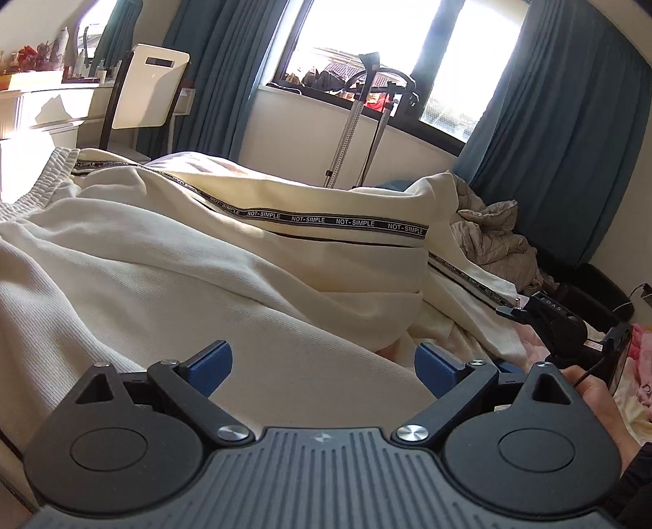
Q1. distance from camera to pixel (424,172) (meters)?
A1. ~1.57 m

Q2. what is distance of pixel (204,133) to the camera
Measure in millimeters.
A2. ~1561 mm

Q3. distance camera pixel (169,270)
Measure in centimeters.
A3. ~20 cm

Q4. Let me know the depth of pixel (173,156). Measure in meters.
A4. ~0.46 m

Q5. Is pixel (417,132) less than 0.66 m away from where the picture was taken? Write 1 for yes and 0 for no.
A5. 0

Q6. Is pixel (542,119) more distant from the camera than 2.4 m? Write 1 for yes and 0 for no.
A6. 0

